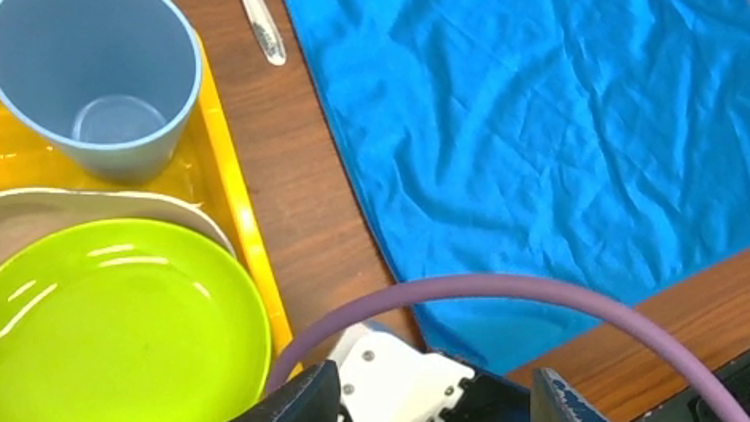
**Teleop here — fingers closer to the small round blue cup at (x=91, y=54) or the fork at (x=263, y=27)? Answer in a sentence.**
Of the small round blue cup at (x=91, y=54) and the fork at (x=263, y=27), the one with less distance to the fingertips is the small round blue cup.

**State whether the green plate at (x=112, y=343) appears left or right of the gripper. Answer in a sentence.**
Measured against the claw, the green plate at (x=112, y=343) lies left.

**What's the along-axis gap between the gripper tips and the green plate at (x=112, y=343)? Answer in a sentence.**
The along-axis distance from the fingertips to the green plate at (x=112, y=343) works out to 11.4 cm.

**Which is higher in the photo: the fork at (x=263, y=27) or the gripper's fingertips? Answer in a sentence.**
In the photo, the fork at (x=263, y=27) appears higher than the gripper's fingertips.

